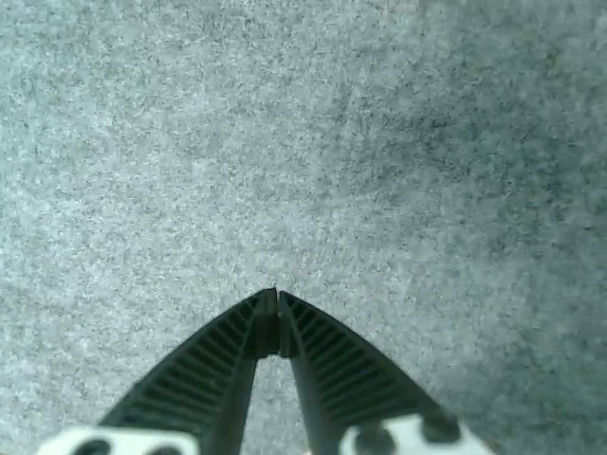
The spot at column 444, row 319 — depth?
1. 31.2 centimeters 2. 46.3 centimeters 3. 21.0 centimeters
3.

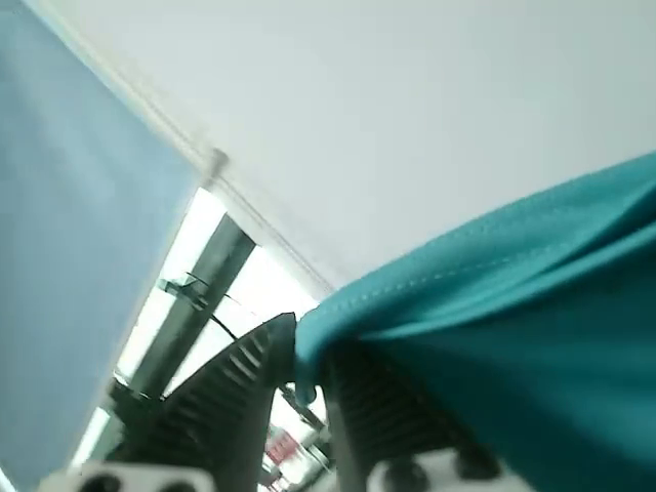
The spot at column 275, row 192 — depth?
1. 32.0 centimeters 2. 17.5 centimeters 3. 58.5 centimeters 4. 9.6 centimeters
3.

